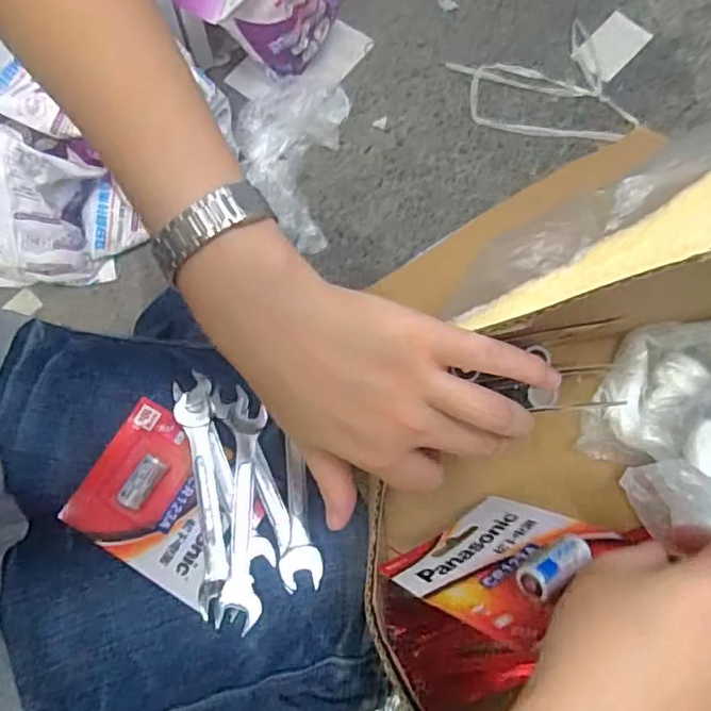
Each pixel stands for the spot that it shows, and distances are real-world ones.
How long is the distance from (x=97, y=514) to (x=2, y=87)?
0.649 m

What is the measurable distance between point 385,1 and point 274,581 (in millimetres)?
1026

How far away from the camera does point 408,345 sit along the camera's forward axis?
24.9cm

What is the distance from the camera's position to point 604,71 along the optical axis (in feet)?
3.335

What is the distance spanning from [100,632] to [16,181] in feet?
2.002

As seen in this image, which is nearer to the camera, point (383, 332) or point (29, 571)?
point (383, 332)

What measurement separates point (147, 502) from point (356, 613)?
0.150 m

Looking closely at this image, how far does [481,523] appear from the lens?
342 millimetres

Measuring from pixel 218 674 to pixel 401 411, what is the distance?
238mm

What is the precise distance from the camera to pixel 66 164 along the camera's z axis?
0.773m

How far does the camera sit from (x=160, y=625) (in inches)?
14.68

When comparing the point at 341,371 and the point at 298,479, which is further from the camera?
the point at 298,479

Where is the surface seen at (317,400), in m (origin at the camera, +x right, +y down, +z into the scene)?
(-0.015, 0.018, 0.252)

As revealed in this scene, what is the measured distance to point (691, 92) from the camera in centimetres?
100.6

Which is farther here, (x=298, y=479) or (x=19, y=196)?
(x=19, y=196)

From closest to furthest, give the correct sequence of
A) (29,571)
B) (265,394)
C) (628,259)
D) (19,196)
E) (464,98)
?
(265,394), (628,259), (29,571), (19,196), (464,98)

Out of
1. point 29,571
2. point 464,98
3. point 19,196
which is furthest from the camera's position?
point 464,98

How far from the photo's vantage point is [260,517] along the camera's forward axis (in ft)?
1.302

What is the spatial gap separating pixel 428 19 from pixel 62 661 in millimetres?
1054

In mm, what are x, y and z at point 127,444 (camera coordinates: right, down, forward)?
(-151, 59, 408)

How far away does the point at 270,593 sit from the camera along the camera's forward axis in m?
0.381

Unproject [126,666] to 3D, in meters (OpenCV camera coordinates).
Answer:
(-0.137, 0.186, 0.369)

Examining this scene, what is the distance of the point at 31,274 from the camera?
2.758ft
